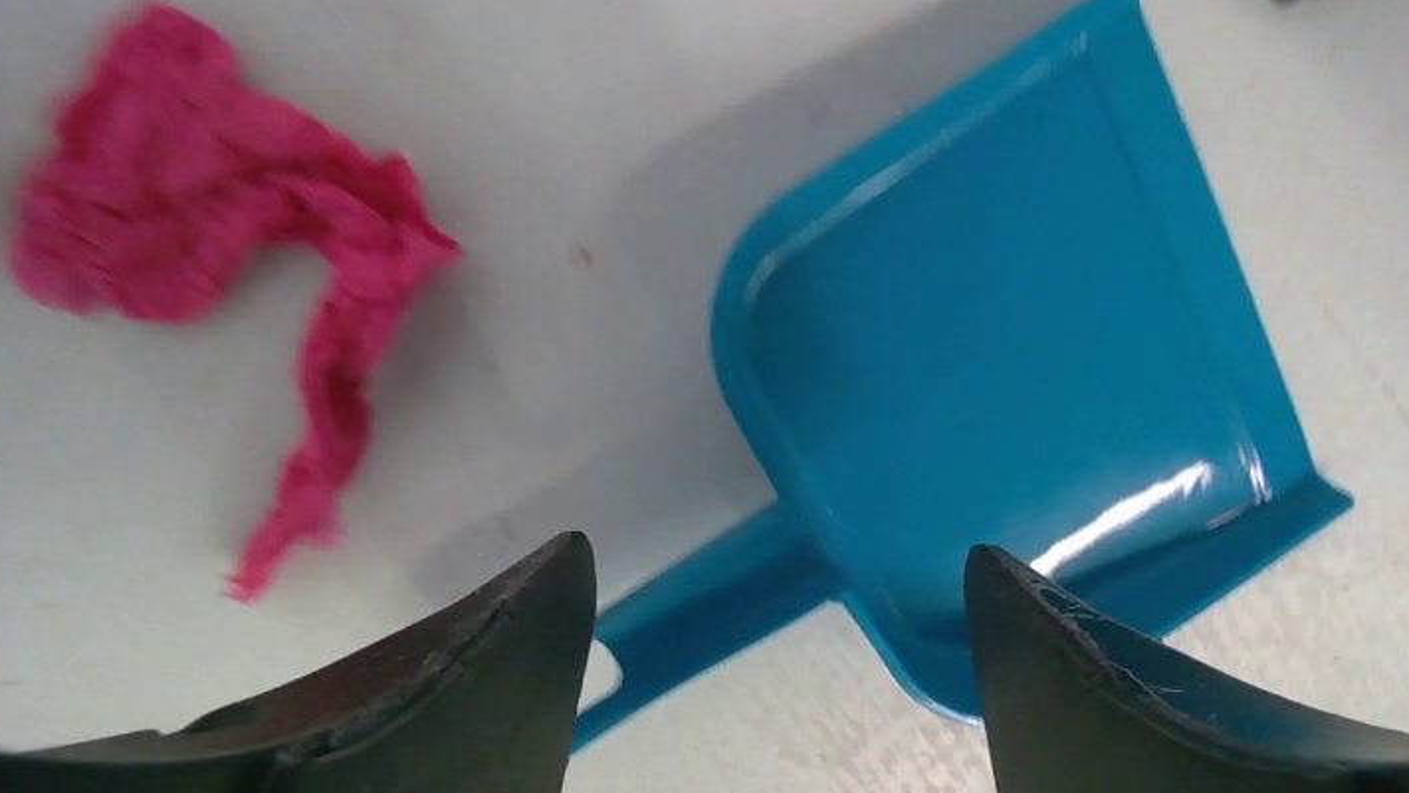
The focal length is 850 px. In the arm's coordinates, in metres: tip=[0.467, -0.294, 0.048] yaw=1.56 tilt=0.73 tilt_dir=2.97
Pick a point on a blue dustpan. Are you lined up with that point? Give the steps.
Blue dustpan: pixel (1003, 387)
Going straight down, the gripper lands at: (764, 541)
Error right in the picture: about 0.053 m
Error up in the picture: about 0.028 m
Picture right, in the arm's axes = (cos(yaw), sin(yaw)) = (cos(1.56), sin(1.56)) = (0.011, 1.000)
Picture up, in the arm's axes = (-sin(yaw), cos(yaw)) = (-1.000, 0.011)
Move = error right * picture right + error up * picture up = 0.053 * (0.011, 1.000) + 0.028 * (-1.000, 0.011) = (-0.027, 0.053) m
Goal = tip + move = (0.467, -0.294) + (-0.027, 0.053) = (0.440, -0.241) m
Length of the move = sqrt((-0.027)^2 + 0.053^2) = 0.059 m
Lined up (within 0.02 m)? 0.059 >= 0.02, so no
